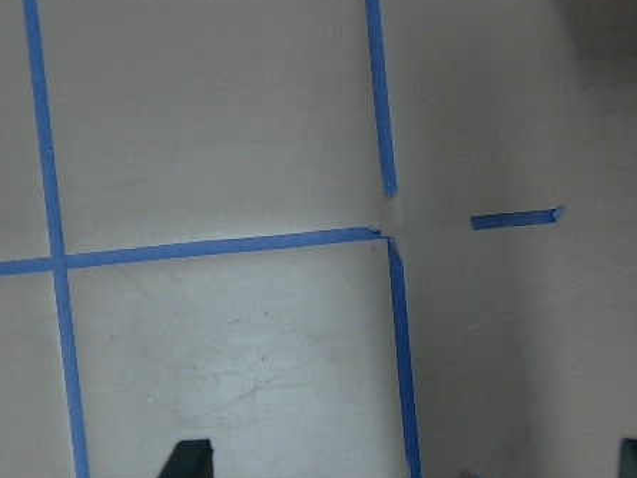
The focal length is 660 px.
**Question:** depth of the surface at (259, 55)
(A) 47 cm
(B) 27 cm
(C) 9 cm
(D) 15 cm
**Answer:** (A)

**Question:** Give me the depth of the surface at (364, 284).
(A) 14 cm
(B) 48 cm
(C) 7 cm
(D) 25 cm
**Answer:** (B)

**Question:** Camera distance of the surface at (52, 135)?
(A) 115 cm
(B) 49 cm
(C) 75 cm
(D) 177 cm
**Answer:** (B)

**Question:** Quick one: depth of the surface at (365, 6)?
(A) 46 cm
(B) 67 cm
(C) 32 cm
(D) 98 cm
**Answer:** (A)

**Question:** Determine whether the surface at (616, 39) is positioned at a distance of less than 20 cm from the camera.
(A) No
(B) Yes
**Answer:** (A)

